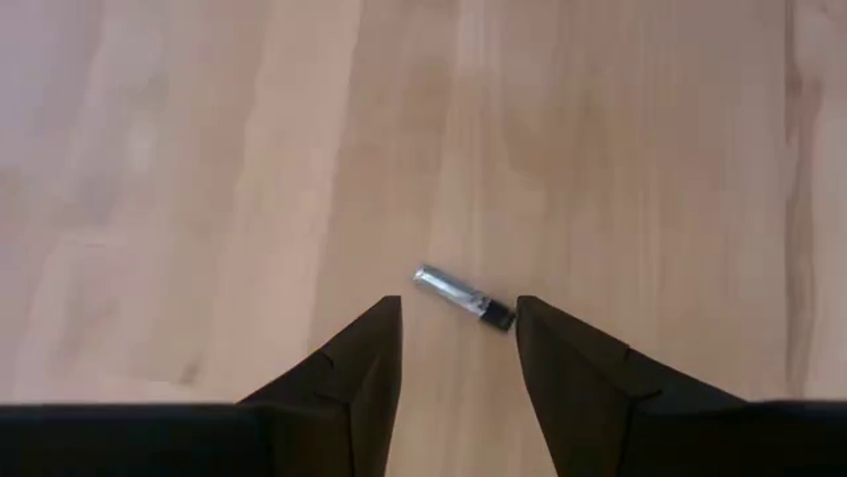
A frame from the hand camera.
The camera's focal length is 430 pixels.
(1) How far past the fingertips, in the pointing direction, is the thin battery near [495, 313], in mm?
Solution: Approx. 59 mm.
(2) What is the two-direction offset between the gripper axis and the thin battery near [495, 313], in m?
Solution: Right 0.018 m and down 0.032 m.
